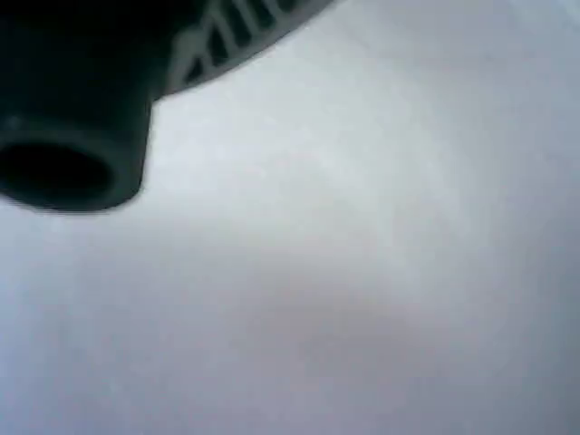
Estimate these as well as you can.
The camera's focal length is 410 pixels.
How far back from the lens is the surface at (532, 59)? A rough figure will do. about 13 centimetres
